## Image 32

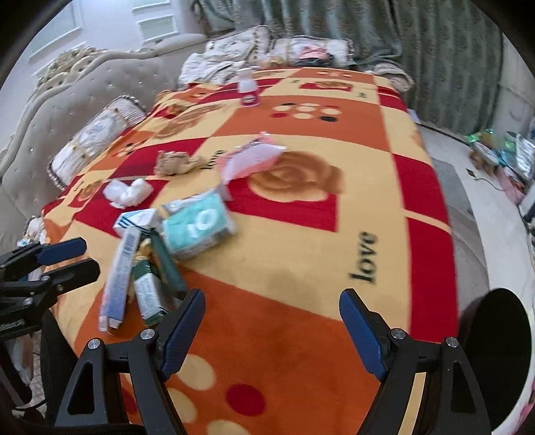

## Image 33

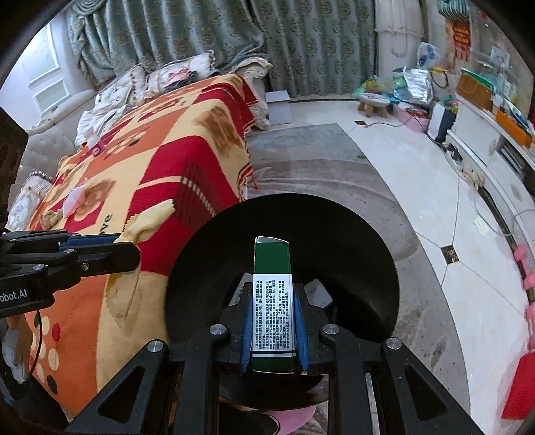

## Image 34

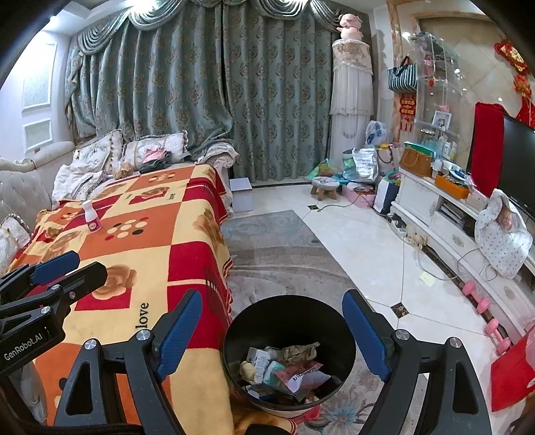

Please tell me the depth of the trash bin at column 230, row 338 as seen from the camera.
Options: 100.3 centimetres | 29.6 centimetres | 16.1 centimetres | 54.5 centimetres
29.6 centimetres
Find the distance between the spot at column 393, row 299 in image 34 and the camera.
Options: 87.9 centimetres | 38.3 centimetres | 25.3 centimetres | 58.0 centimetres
87.9 centimetres
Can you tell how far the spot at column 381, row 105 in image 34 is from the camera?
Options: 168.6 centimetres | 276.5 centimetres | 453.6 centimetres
168.6 centimetres
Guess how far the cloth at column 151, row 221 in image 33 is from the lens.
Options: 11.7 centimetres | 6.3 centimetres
11.7 centimetres
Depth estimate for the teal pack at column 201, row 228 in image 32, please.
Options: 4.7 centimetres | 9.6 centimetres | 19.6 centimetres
19.6 centimetres
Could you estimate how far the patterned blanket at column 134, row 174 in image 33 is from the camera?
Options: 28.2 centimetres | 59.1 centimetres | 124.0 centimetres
28.2 centimetres
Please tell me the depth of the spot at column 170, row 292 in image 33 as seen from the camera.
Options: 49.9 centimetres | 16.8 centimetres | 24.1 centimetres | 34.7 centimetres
16.8 centimetres
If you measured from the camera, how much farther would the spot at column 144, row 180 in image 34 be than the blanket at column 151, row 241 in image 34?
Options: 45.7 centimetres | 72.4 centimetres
45.7 centimetres
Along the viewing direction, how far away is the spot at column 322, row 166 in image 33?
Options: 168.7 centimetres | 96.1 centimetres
96.1 centimetres
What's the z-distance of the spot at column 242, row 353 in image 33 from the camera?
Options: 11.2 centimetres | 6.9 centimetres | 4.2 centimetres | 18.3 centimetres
6.9 centimetres
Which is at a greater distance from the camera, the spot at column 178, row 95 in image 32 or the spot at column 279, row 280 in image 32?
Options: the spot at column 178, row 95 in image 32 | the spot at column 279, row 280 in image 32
the spot at column 178, row 95 in image 32
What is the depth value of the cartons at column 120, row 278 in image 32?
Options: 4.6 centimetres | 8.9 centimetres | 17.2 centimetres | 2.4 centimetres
17.2 centimetres
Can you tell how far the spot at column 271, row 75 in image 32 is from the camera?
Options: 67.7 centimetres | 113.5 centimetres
67.7 centimetres
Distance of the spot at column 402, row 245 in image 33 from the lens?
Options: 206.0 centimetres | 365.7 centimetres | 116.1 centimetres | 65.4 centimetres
65.4 centimetres
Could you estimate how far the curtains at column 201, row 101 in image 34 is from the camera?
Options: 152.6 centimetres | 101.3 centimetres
152.6 centimetres
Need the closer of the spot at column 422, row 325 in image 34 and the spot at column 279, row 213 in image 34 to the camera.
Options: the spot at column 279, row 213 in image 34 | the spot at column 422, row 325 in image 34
the spot at column 422, row 325 in image 34
